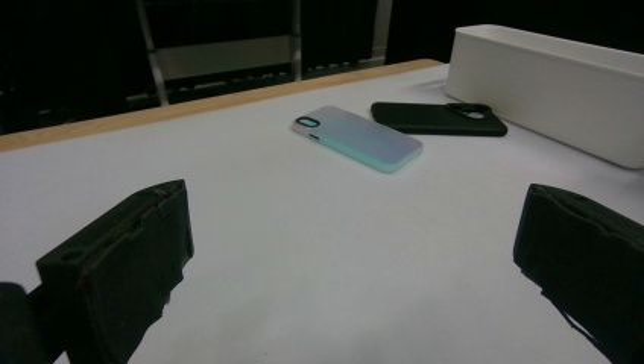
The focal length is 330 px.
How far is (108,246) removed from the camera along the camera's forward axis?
0.061 m

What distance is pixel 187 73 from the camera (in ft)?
5.371

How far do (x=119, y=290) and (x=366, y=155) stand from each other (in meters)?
0.294

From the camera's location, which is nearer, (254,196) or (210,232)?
(210,232)

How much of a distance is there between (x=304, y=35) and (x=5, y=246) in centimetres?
235.8

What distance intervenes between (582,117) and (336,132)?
276 millimetres

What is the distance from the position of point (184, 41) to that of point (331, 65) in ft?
3.973

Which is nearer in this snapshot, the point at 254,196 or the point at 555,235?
the point at 555,235

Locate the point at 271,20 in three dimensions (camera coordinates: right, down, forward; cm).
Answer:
(-28.2, -89.9, 181.8)

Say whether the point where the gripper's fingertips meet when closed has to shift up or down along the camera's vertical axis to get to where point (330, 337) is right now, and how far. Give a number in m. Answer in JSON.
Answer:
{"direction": "down", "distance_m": 0.082}

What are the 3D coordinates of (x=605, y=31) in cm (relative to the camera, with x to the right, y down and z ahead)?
(63.5, -34.0, 73.5)

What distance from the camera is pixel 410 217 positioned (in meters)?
0.278

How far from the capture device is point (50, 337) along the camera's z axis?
0.186 feet

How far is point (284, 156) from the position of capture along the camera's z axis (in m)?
0.349

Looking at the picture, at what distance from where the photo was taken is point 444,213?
0.284 meters

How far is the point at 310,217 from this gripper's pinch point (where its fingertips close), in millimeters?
162

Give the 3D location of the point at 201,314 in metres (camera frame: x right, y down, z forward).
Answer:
(-0.073, 0.079, 0.197)

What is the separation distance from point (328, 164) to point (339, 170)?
15mm

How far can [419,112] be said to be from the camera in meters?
0.432

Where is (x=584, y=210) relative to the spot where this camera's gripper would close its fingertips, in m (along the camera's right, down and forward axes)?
(0.048, -0.001, -0.042)

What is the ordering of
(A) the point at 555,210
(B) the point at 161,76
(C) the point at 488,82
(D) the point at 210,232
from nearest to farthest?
(A) the point at 555,210, (D) the point at 210,232, (C) the point at 488,82, (B) the point at 161,76

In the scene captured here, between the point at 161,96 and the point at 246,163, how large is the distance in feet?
4.958

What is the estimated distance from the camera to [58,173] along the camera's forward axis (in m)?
0.307

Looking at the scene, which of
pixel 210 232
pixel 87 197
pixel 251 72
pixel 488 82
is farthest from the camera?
pixel 251 72

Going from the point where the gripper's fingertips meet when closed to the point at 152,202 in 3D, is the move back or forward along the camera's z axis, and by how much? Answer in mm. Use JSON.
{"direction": "back", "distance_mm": 37}

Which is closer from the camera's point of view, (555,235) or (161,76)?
(555,235)

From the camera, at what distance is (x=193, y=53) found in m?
1.591
